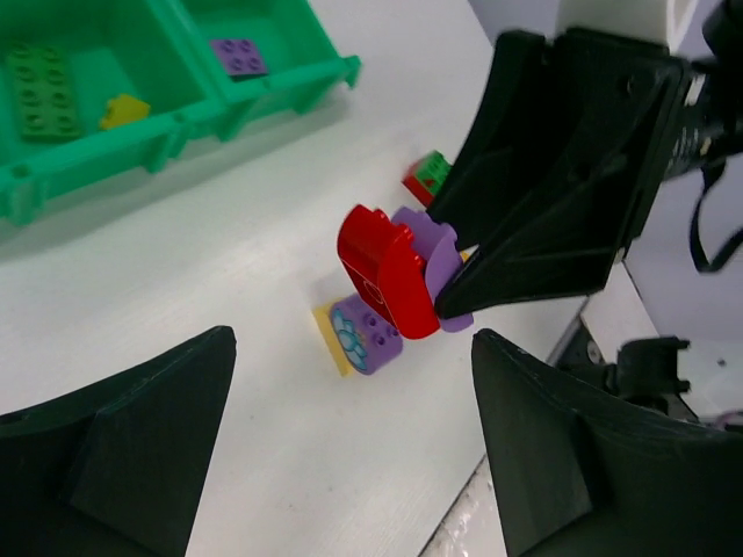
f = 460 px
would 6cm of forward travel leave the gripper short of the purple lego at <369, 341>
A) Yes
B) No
A
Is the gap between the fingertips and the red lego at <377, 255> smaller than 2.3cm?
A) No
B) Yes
A
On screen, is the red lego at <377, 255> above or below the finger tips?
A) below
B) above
B
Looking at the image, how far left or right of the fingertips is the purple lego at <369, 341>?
0.7cm right
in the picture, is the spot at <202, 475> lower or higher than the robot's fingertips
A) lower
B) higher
A
